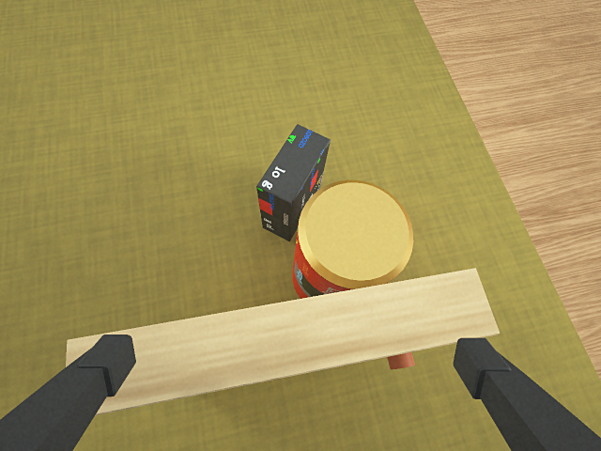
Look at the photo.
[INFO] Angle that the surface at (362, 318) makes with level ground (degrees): 0 degrees
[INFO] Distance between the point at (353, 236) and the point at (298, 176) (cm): 7 centimetres
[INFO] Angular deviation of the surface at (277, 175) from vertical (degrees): 90 degrees
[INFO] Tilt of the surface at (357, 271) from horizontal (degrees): 0 degrees
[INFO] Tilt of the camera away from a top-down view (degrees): 21 degrees
